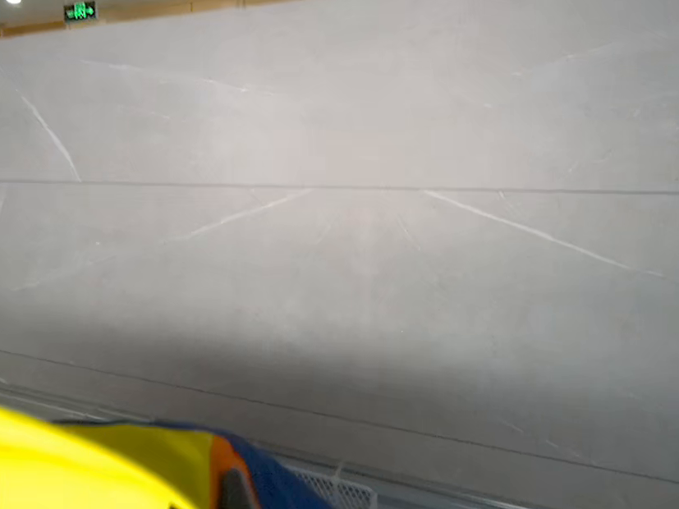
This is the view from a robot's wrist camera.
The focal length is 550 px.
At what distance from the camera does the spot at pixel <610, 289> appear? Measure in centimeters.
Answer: 58 centimeters
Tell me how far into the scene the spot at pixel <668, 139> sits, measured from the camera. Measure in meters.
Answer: 0.54 meters
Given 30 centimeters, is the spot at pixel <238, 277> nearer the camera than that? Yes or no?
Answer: No
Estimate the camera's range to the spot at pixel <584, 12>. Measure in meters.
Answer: 0.53 meters
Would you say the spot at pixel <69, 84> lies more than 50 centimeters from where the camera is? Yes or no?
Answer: Yes
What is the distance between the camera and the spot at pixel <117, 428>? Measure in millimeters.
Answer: 110 millimeters
